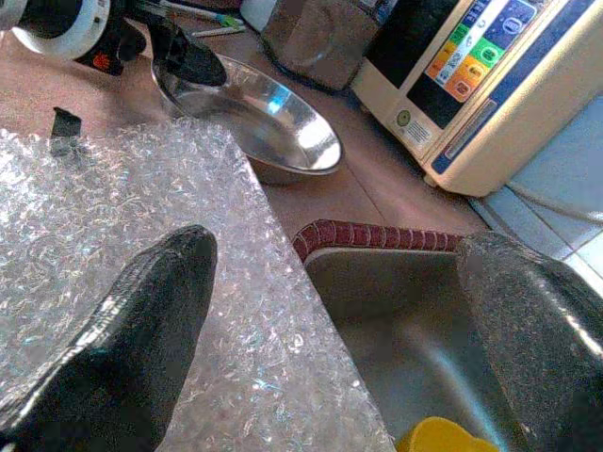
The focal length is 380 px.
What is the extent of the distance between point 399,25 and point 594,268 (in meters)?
0.358

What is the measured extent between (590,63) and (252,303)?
384 mm

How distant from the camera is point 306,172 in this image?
270 mm

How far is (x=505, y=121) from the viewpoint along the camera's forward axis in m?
0.360

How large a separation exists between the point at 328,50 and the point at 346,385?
41.9cm

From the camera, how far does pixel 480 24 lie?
0.375 meters

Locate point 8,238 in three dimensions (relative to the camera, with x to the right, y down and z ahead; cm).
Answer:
(-9.9, 0.6, 12.8)

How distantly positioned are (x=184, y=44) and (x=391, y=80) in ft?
0.903

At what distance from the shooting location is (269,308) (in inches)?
6.03

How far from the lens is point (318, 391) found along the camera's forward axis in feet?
0.441

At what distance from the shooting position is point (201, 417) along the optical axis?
112mm

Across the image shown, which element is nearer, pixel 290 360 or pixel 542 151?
pixel 290 360

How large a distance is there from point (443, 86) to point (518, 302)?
0.379 metres

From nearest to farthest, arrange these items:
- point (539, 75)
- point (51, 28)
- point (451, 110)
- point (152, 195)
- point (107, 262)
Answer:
point (107, 262), point (152, 195), point (51, 28), point (539, 75), point (451, 110)

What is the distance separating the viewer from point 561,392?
65 mm

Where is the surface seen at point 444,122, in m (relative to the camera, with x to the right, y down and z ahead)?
(0.152, -0.104, 0.399)

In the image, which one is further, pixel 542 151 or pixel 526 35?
pixel 542 151

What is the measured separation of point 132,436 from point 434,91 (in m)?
0.425

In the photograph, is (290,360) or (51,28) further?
(51,28)

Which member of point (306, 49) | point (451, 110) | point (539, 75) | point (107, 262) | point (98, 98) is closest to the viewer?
point (107, 262)

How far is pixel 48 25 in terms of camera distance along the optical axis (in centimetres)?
20.7

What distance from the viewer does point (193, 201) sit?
176mm

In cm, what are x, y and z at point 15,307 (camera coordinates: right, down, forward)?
(-8.4, 2.5, 11.2)
